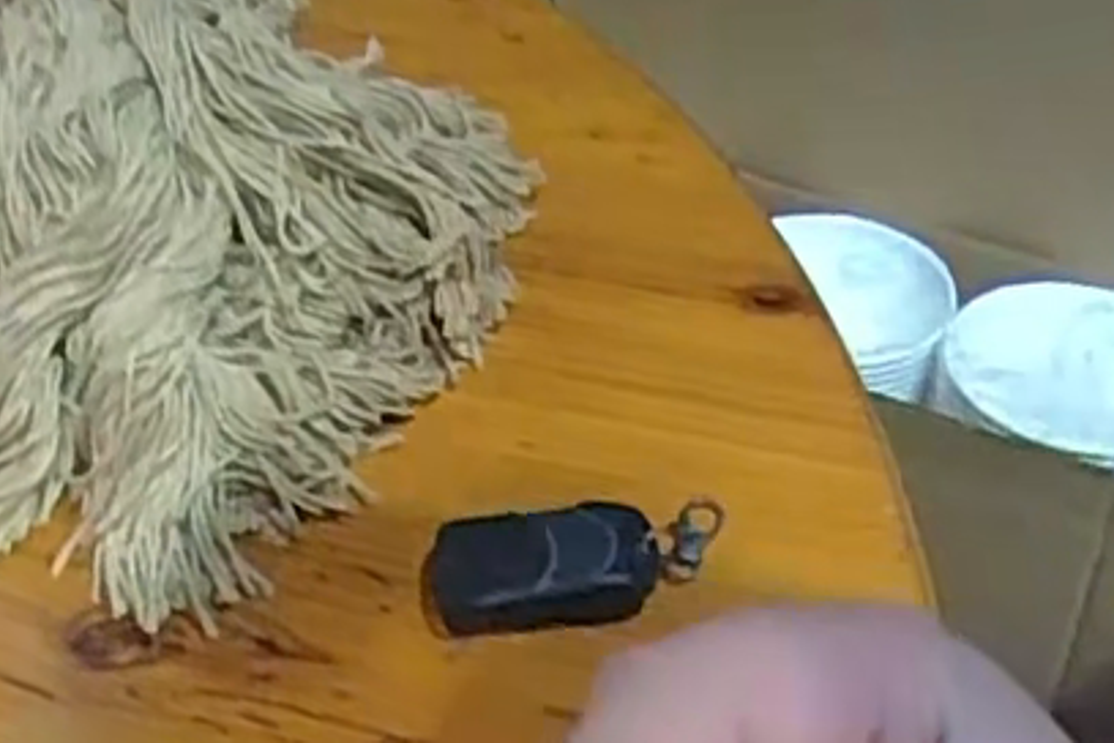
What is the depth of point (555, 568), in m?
0.434
